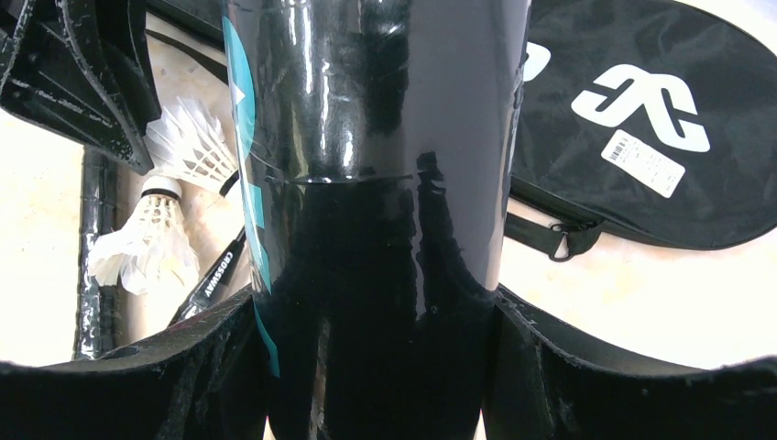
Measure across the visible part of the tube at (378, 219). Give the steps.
Physical size ≈ 5.4 cm
Edge pixels: (246, 219), (504, 219)
Apparent size = 504 − 246 = 258 px
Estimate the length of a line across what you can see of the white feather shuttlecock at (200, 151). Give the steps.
Physical size ≈ 5.3 cm
Edge pixels: (187, 182), (215, 118)
Apparent size = √((215 − 187)² + (182 − 118)²) = 70 px
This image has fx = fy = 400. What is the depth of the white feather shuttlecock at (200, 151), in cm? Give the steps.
Distance = focal length × physical size / apparent size = 400 × 5.3 / 70 = 30.3 cm
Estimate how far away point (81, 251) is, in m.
0.28
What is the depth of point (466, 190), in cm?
7.4
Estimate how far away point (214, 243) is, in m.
0.30
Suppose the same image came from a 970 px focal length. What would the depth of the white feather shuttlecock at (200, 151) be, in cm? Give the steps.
Distance = focal length × physical size / apparent size = 970 × 5.3 / 70 = 73.4 cm
